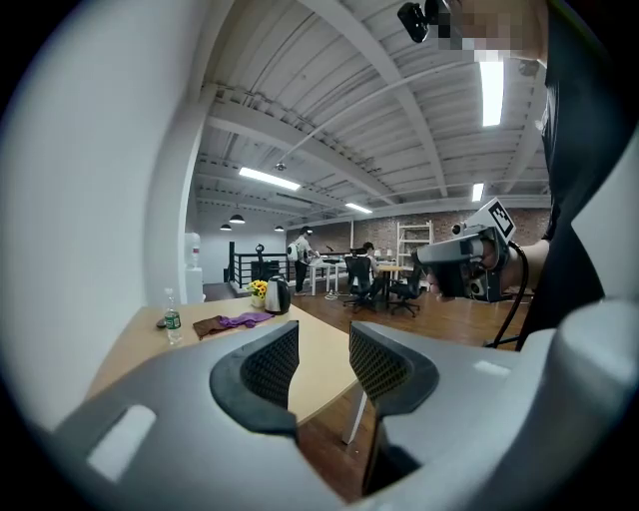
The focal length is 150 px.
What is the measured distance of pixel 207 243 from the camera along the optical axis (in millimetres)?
4871

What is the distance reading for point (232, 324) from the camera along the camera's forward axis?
2.090 feet

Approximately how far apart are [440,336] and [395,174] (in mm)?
3451

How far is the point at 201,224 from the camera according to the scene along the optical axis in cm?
469.1

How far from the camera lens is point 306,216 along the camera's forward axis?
5.776m

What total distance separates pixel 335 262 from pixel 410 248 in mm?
2627

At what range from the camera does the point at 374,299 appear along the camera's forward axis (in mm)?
3364

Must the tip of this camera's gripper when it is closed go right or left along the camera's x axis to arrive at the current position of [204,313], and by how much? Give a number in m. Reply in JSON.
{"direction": "left", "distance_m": 0.701}

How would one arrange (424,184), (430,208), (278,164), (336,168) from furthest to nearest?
(430,208) → (424,184) → (336,168) → (278,164)

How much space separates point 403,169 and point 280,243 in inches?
210.00

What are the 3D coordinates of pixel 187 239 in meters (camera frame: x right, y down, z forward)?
(-1.664, -0.166, 1.500)

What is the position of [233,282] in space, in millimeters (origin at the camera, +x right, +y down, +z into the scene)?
(-2551, 883, 3940)

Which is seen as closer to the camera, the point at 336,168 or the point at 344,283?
the point at 336,168

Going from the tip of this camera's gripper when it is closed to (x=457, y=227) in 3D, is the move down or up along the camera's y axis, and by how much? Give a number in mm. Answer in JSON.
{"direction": "up", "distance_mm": 99}

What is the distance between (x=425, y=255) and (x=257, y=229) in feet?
21.603

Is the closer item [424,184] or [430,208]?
[424,184]

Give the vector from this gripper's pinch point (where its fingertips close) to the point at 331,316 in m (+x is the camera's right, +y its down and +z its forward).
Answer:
(0.172, 1.086, 2.422)

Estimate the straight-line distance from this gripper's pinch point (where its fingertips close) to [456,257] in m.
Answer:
0.181

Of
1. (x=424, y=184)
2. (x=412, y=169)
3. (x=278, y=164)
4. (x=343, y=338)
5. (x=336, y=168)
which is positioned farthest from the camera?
(x=424, y=184)

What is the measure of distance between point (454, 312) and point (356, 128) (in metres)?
3.766

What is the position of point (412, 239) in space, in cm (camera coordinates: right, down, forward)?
(307.8, -45.3, 464.4)

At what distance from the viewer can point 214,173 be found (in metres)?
2.834

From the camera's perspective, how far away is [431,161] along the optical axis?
202.9cm

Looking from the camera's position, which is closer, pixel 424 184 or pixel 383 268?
pixel 383 268

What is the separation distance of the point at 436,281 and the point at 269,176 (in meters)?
2.786

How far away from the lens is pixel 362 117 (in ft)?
5.418

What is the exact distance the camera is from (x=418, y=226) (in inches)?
164.64
